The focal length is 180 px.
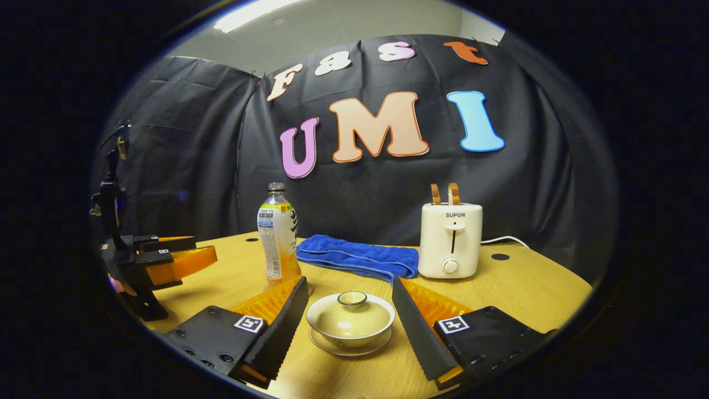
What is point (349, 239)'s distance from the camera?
28.72 inches

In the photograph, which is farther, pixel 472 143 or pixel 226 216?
pixel 226 216

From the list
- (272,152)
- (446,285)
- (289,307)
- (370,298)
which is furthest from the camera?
(272,152)

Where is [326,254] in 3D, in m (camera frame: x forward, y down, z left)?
(0.449, 0.150, 0.076)

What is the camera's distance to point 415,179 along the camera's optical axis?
61.2 centimetres

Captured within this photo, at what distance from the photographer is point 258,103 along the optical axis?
93.7cm

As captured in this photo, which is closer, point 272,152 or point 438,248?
point 438,248

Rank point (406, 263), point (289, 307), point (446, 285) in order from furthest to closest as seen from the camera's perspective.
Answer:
point (406, 263)
point (446, 285)
point (289, 307)

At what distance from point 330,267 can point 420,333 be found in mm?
372

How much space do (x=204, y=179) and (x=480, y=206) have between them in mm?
1272

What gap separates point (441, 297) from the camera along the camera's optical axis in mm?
99

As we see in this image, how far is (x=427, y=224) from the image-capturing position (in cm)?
34.0

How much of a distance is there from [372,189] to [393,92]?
489 millimetres

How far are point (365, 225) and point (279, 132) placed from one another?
71.1cm

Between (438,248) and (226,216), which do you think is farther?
(226,216)

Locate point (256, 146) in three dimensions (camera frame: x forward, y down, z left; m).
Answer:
(0.904, -0.390, 0.591)

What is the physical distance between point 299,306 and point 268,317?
3.9cm

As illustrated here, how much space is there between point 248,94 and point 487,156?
1586 mm

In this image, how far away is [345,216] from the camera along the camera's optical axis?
0.721 metres

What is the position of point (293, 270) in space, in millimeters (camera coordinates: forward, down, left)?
(264, 125, 101)

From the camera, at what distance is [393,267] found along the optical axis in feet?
1.175

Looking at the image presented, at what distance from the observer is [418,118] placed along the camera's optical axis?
23.11 inches

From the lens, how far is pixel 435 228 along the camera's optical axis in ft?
1.060
